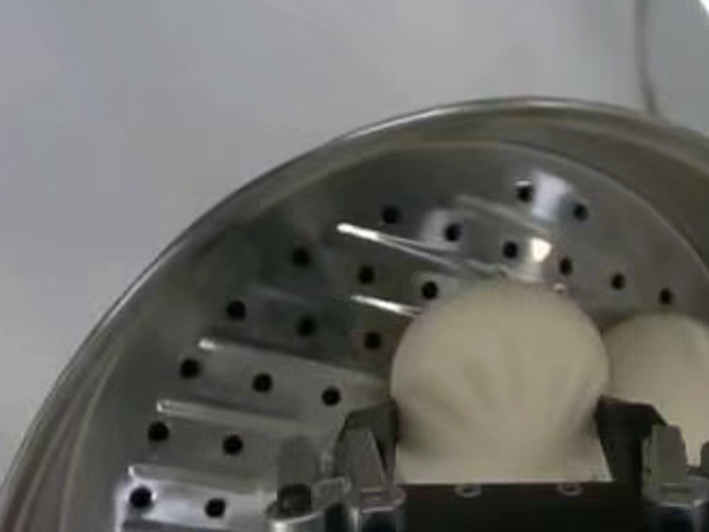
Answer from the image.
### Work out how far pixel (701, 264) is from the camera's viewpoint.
About 274 millimeters from the camera.

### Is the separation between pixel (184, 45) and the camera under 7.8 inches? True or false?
false

